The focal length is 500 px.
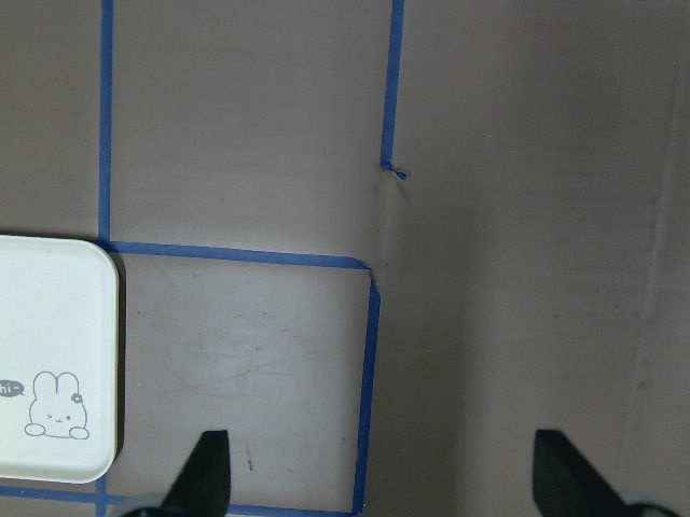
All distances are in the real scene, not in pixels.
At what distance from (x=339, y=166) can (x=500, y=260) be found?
6.39 inches

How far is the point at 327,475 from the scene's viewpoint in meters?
0.462

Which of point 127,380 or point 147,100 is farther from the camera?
point 127,380

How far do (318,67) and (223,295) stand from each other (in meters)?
0.212

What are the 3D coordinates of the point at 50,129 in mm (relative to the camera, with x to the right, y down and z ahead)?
(-254, -112, 426)

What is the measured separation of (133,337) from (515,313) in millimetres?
341

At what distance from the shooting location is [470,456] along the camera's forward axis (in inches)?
18.05

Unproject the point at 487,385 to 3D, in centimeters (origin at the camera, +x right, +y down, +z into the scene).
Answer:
(12.6, 11.2, 45.0)

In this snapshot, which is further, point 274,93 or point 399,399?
point 399,399

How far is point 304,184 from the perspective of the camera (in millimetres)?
430

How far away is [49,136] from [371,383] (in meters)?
0.353

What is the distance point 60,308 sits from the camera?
444 mm

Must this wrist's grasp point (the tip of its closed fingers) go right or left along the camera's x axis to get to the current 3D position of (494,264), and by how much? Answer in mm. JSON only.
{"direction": "right", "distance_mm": 116}

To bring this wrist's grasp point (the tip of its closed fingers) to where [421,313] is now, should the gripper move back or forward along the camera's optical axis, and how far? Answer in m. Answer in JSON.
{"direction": "forward", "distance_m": 0.282}

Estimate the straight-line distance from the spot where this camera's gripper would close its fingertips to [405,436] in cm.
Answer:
31.7

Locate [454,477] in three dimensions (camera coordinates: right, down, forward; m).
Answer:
(0.098, 0.201, 0.461)

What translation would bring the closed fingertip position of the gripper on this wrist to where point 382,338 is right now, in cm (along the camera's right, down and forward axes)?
(1.8, 1.2, 28.5)

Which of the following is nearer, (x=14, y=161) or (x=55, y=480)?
(x=14, y=161)

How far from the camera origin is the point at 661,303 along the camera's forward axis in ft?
1.444

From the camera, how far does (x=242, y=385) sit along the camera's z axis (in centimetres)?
45.2

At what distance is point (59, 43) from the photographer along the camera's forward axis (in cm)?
41.7

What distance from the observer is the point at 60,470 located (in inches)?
18.20

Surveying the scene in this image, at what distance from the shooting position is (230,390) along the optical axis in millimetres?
453

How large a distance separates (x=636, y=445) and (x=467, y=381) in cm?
16.8

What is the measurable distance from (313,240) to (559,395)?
261mm
